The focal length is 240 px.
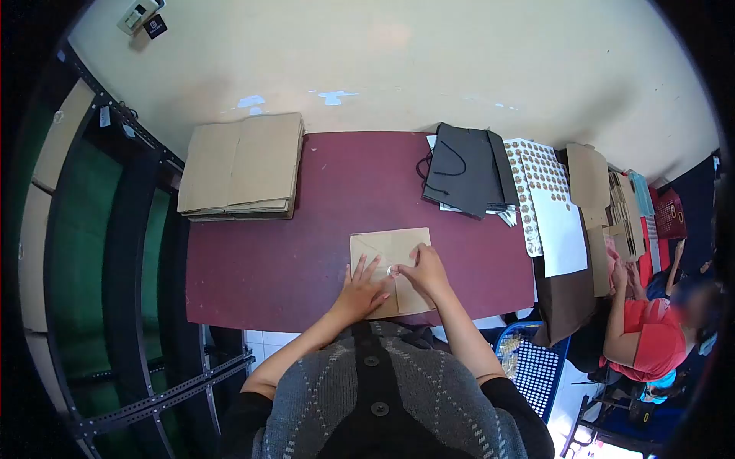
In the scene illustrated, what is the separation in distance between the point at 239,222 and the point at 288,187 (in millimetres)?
249

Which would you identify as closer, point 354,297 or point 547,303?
point 354,297

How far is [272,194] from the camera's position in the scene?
1.819 feet

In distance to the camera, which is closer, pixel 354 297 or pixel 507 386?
pixel 507 386

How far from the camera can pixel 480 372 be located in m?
0.361

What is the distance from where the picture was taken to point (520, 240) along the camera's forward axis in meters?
0.696

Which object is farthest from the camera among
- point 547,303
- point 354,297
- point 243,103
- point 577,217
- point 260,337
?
point 260,337

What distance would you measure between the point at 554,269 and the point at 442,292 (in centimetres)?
52.7

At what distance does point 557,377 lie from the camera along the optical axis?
1.946ft

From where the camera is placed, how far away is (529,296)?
663 mm

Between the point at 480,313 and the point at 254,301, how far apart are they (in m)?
0.690

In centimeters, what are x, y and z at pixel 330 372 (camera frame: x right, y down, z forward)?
(-5.1, 17.3, 25.1)

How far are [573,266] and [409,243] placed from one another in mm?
688

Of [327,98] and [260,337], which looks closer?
[327,98]

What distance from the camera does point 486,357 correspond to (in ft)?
1.196

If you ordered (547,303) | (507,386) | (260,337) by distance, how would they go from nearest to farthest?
(507,386), (547,303), (260,337)

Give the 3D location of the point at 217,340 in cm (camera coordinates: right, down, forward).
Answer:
(-98.6, 69.1, 114.8)

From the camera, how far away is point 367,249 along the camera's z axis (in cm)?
55.5

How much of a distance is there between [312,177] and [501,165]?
2.105 ft

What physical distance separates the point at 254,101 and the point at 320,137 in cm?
26.7

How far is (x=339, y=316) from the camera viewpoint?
18.44 inches

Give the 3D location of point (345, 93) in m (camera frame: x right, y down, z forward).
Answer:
(-0.073, -0.400, 0.585)

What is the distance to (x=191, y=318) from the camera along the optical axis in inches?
21.68
